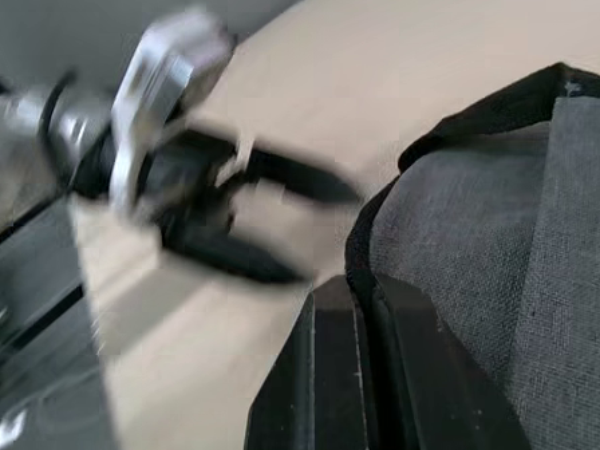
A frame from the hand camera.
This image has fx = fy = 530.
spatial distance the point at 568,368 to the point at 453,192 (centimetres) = 5.6
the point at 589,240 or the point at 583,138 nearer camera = point at 589,240
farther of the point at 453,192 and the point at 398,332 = point at 453,192
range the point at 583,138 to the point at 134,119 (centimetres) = 20.0
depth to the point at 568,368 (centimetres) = 8.2
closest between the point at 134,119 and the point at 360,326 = point at 360,326
